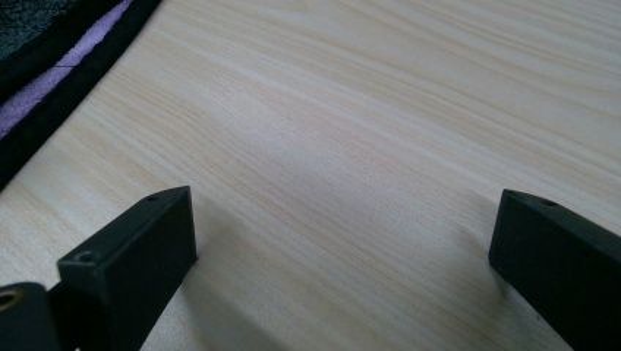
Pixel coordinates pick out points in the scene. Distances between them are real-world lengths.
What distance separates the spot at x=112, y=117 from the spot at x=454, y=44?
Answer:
around 0.150 metres
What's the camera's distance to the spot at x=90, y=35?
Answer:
around 0.143 metres
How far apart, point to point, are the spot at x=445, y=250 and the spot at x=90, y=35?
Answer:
around 0.173 metres
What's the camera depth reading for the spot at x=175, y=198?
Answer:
around 0.072 metres
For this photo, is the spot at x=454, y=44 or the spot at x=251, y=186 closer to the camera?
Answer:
the spot at x=251, y=186
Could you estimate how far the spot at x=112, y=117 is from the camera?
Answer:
around 0.125 metres
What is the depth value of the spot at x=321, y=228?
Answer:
around 0.105 metres
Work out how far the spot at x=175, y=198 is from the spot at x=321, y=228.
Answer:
around 0.049 metres
